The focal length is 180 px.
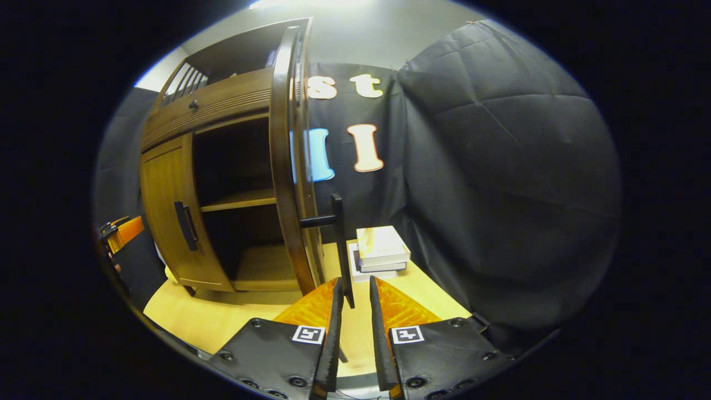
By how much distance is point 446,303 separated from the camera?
1.322 feet

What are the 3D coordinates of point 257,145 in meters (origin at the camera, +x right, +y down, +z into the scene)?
(-0.383, -0.256, 0.577)

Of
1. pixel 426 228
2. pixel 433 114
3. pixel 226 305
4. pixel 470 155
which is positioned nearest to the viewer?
pixel 226 305

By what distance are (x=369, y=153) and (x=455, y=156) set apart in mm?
515

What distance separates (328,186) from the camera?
38.78 inches

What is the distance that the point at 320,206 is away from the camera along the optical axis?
98.7 cm

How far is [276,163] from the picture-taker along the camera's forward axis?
9.5cm

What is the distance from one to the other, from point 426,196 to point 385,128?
0.555m

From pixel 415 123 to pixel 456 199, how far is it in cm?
55.8

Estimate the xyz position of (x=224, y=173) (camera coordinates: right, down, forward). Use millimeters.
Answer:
(-528, -139, 558)

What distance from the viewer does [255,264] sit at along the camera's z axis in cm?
52.1

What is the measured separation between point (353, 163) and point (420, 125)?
0.463m

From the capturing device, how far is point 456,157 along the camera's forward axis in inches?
25.63

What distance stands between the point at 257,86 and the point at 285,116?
376mm

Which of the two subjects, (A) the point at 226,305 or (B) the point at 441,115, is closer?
(A) the point at 226,305

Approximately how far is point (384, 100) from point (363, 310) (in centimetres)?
130.0

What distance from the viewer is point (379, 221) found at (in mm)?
1162

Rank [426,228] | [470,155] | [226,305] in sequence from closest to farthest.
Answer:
[226,305], [470,155], [426,228]

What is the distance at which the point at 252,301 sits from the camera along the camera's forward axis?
432 mm

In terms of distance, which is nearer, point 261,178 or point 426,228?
point 261,178

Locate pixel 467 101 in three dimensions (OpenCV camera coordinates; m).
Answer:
(0.437, -0.459, 0.491)

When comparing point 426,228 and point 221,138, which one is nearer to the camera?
point 221,138

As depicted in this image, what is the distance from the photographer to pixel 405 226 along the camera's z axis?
115.1 centimetres
